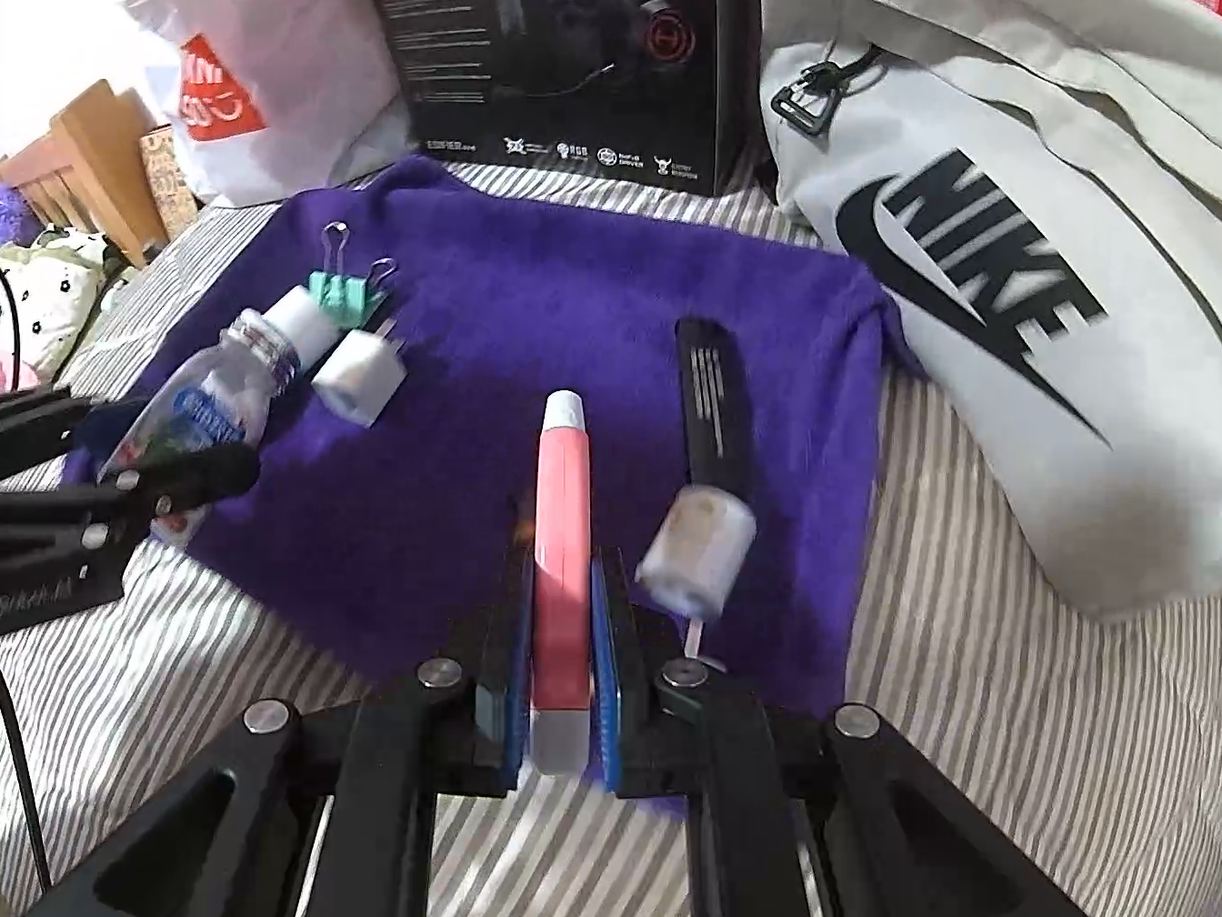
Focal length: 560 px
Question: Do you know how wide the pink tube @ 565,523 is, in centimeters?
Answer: 1.1cm.

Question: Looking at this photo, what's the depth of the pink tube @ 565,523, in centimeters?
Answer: 11.7cm.

